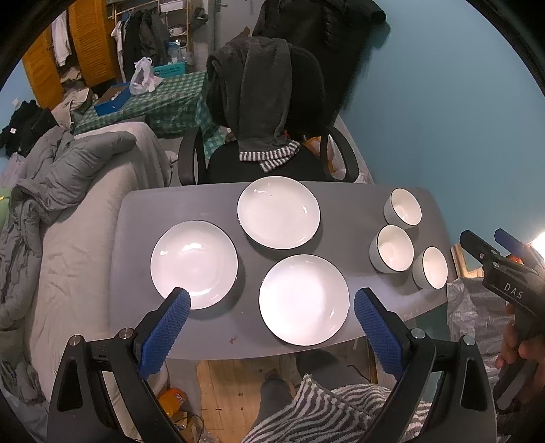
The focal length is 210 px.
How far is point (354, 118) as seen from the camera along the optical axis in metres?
0.994

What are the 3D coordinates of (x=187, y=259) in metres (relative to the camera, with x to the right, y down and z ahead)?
(-0.167, 0.059, 0.390)

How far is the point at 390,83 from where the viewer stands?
25.05 inches

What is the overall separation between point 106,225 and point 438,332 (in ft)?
4.365

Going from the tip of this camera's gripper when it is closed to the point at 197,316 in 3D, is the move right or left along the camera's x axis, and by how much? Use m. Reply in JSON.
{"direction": "left", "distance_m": 0.142}

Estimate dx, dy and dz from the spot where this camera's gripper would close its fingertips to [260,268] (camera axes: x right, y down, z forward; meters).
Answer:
(-0.022, 0.043, 0.282)

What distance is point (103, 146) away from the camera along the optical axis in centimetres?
62.9

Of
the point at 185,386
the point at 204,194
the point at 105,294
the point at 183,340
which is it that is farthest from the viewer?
the point at 185,386

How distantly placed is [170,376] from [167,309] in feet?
3.487

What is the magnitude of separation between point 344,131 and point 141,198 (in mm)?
1143

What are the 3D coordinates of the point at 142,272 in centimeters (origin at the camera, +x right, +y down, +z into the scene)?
(-27.0, 8.9, 37.3)

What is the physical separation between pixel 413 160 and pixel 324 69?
25.33 inches

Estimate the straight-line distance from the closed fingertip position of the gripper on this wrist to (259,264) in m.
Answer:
0.288

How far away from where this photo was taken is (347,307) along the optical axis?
36.5 centimetres

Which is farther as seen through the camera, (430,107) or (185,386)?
(185,386)

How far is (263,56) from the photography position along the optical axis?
54.6 centimetres

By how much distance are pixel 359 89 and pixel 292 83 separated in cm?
48.5

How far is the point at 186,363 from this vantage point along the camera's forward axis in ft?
2.659

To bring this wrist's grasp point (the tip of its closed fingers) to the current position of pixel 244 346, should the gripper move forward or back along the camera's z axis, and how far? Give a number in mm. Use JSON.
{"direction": "forward", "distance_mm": 215}

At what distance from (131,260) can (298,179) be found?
0.642m

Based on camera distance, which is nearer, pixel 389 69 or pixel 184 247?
pixel 184 247

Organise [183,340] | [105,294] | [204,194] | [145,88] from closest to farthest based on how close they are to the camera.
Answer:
1. [183,340]
2. [204,194]
3. [105,294]
4. [145,88]

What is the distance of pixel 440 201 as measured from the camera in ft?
1.800

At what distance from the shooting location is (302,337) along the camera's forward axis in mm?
345

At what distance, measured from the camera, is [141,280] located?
365 millimetres

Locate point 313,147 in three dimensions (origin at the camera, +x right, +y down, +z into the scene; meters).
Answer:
(0.226, -0.450, 1.070)

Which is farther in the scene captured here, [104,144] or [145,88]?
[145,88]
